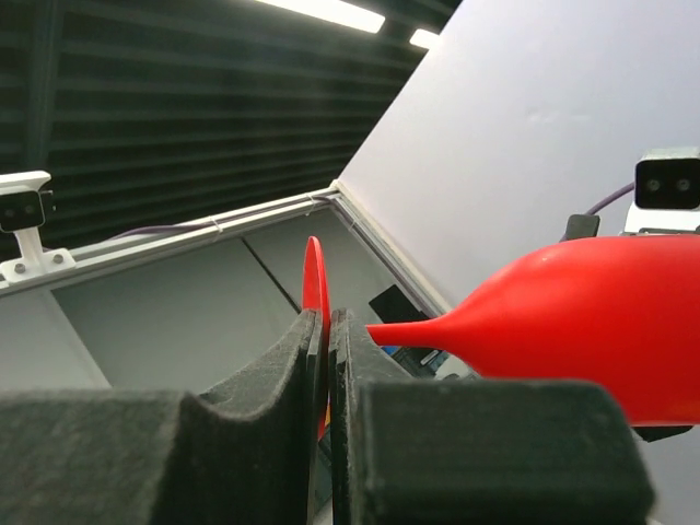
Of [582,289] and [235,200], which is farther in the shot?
[235,200]

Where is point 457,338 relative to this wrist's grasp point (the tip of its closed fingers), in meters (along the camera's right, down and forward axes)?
(0.050, 0.011, 0.019)

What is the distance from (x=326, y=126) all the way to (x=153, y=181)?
1324 millimetres

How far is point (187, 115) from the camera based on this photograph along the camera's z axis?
2.10m

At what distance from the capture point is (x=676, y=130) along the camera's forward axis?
23.29 inches

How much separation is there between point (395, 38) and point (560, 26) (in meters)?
2.50

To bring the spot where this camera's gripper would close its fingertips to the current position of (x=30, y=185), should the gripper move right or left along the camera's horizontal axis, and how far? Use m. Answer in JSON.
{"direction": "left", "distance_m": 0.339}

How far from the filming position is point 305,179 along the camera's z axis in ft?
11.45

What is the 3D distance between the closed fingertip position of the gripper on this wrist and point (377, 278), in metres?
3.64

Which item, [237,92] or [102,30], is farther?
[237,92]

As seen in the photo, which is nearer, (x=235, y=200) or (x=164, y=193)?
(x=164, y=193)

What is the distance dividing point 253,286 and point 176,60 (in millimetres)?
1598

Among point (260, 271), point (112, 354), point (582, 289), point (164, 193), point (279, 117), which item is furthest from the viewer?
point (260, 271)

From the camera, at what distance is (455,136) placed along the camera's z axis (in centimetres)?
78.3

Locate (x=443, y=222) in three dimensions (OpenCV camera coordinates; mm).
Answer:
(179, -85, 831)

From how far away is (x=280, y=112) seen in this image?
2601 mm

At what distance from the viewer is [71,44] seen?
1.48m

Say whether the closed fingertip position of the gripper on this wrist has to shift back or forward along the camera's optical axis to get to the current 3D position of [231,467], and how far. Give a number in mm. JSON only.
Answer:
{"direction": "back", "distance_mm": 99}

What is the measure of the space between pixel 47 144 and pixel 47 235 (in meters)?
0.61

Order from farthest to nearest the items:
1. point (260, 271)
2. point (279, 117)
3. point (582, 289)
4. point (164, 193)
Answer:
1. point (260, 271)
2. point (279, 117)
3. point (164, 193)
4. point (582, 289)

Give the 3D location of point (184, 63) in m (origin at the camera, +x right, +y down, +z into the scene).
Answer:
(-0.727, -0.884, 1.863)

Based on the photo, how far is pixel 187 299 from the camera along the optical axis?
2690mm

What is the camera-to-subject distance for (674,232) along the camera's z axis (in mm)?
312

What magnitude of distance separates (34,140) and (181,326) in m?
1.29

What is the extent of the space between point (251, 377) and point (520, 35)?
774 millimetres

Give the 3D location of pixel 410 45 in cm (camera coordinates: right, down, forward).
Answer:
(43.0, -158.9, 307.3)

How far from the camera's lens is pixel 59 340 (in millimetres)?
2063
